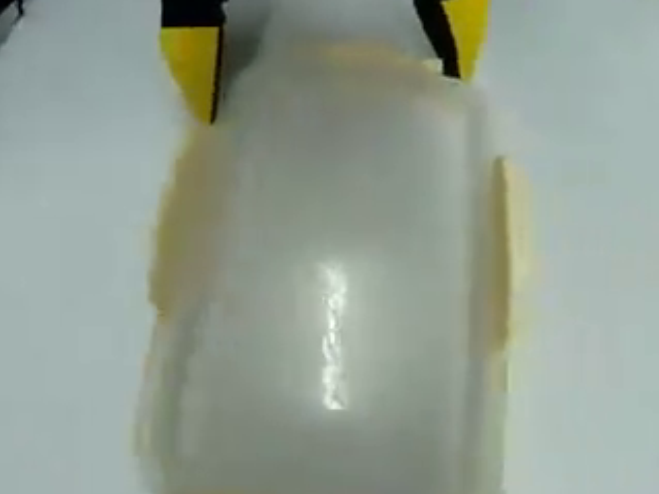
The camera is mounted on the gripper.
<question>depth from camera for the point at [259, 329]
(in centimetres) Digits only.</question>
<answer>13.5</answer>
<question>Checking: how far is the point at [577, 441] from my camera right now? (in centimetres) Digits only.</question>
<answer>12.0</answer>
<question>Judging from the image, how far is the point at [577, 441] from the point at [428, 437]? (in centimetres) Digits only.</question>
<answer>5.5</answer>
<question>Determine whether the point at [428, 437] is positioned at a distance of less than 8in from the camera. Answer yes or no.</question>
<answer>yes</answer>
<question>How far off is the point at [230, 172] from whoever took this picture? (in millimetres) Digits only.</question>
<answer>161</answer>
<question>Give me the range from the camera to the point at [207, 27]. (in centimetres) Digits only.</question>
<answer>13.6</answer>
